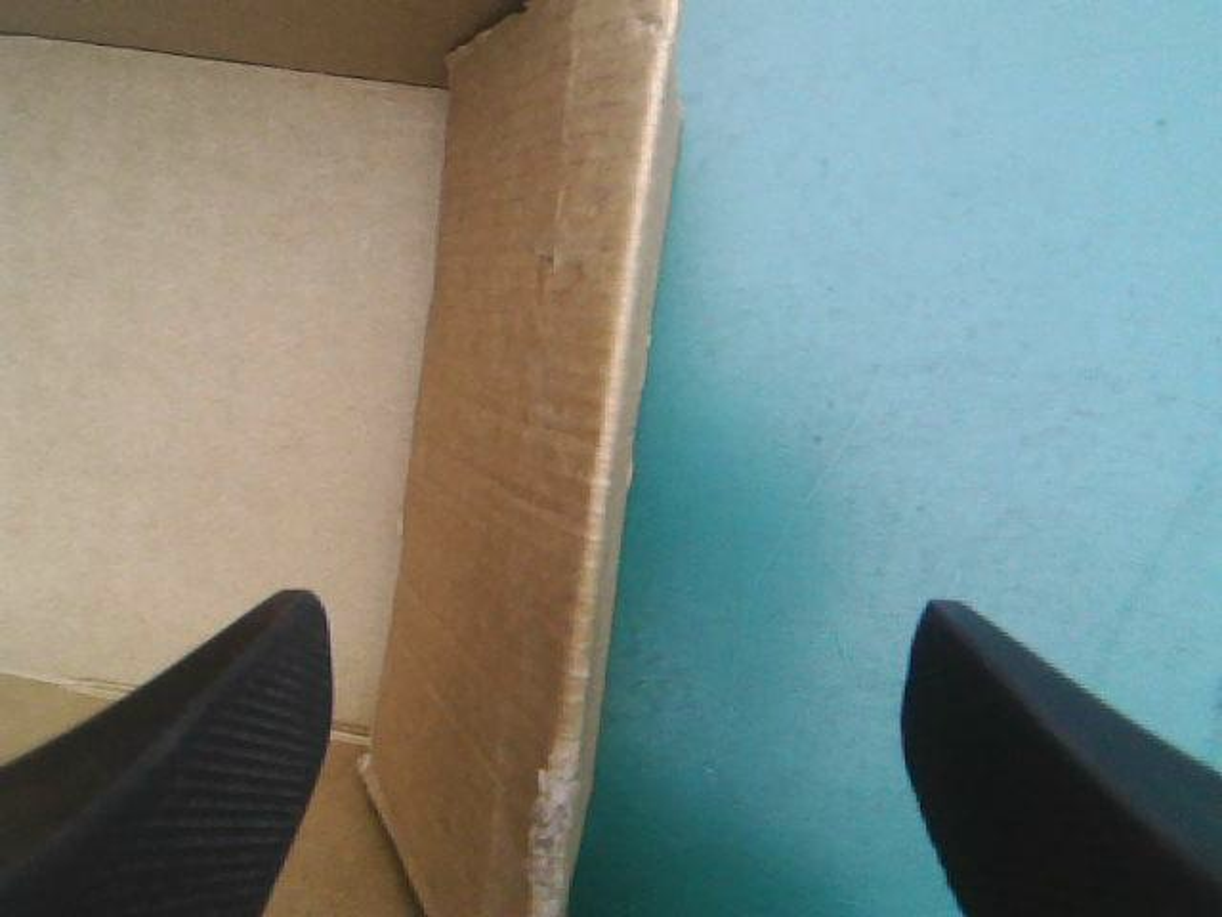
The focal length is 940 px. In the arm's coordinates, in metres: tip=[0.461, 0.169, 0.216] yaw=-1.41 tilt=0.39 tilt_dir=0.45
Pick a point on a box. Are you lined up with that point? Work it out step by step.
Box: at (270, 237)
Where the gripper would land: (666, 541)
Error right in the picture ≈ -0.109 m
Error up in the picture ≈ 0.078 m
Picture right, in the arm's axes = (cos(yaw), sin(yaw)) = (cos(-1.41), sin(-1.41)) = (0.160, -0.987)
Picture up, in the arm's axes = (-sin(yaw), cos(yaw)) = (0.987, 0.160)
Move = error right × picture right + error up × picture up = -0.109 × (0.160, -0.987) + 0.078 × (0.987, 0.160) = (0.060, 0.120) m
Target = tip + move = (0.461, 0.169) + (0.060, 0.120) = (0.521, 0.289) m
Distance to move = √(0.060² + 0.120²) = 0.134 m
Lined up (within 0.02 m)? 0.134 ≥ 0.02, so no
